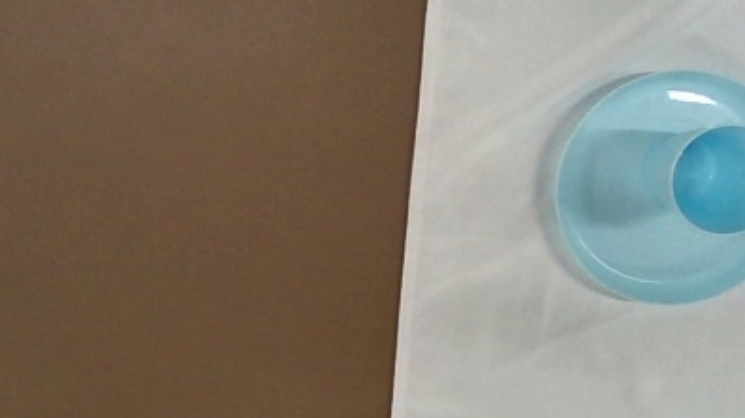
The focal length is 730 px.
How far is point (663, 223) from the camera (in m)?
0.58
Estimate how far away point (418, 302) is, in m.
0.61
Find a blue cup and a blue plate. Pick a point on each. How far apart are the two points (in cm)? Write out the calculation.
Blue cup: at (725, 177), depth ~ 52.8 cm
Blue plate: at (602, 213), depth ~ 58.0 cm
Gap in the image plane ~ 7.5 cm
Depth gap = 58.0 - 52.8 = 5.2 cm
Total distance = sqrt(gap in the image plane**2 + depth gap**2) = sqrt(7.5**2 + 5.2**2) = 9.1 cm
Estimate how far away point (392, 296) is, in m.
0.61
